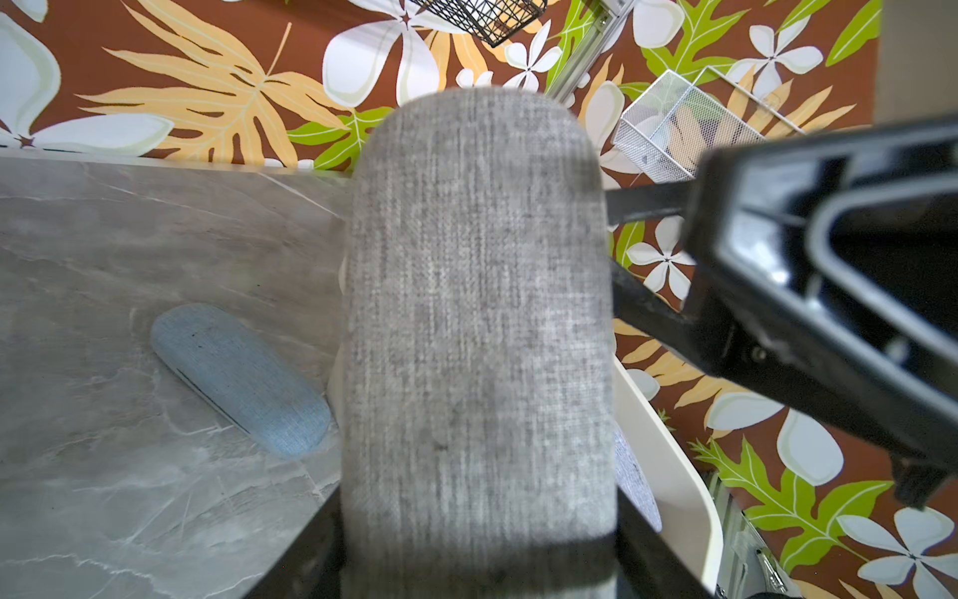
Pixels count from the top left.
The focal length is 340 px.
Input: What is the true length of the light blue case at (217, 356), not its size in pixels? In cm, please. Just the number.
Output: 16.2
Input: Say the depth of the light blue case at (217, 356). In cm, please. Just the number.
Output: 27.8
